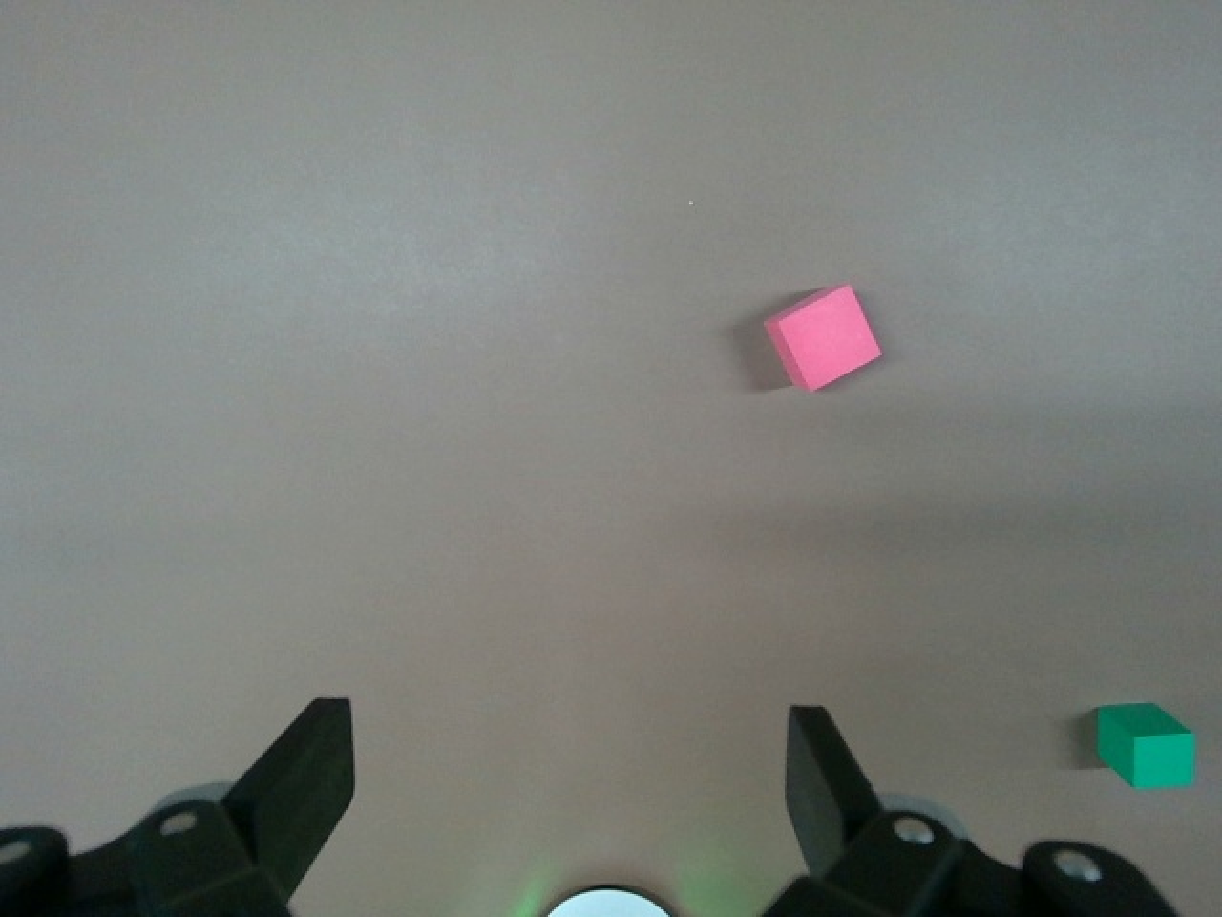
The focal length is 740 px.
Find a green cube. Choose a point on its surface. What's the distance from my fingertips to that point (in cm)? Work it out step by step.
Where the fingertips would meet: pixel (570, 746), depth: about 16.4 cm
Green cube: pixel (1148, 746), depth: about 61.7 cm
Forward = object depth - fingertip depth = 61.7 - 16.4 = 45.3 cm
Right of the fingertips: about 45.7 cm
Down from the fingertips: about 17.3 cm
Straight-line distance = sqrt(forward^2 + right^2 + down^2) = sqrt(45.3^2 + 45.7^2 + 17.3^2) = 66.6 cm
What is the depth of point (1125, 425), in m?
0.615
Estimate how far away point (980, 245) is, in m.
0.590
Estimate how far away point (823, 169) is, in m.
0.582
